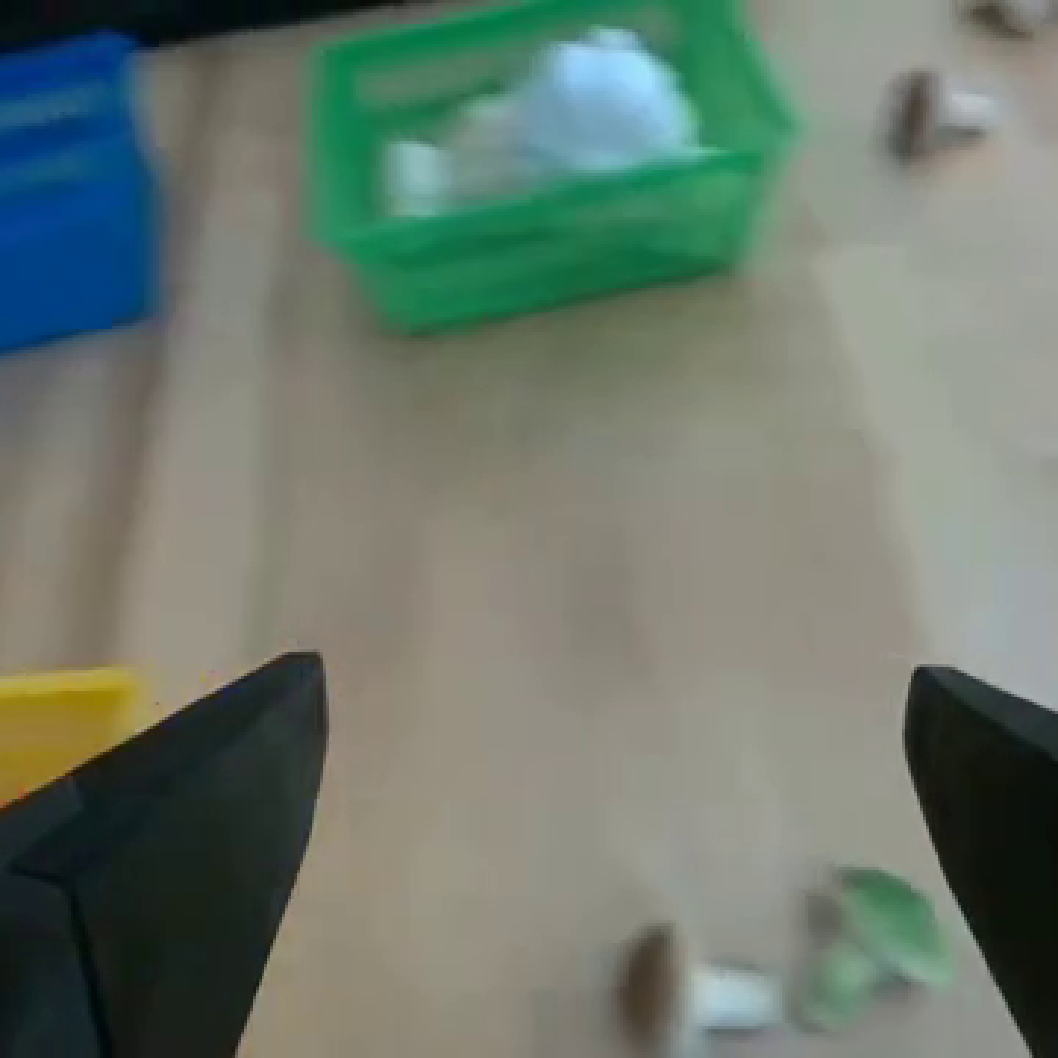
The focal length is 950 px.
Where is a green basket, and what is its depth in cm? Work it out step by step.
Pixel: (609, 233)
Endpoints: (314, 200), (783, 101)
Size in pixels = √((783 - 314)² + (200 - 101)²) = 479 px
Physical size ≈ 15.1 cm
Distance = focal length · physical size / size in pixels = 950 · 15.1 / 479 = 29.9 cm
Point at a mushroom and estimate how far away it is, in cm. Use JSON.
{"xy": [689, 997], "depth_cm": 19.6}
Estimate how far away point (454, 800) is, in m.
0.25
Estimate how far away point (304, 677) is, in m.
0.10
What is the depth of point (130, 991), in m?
0.06
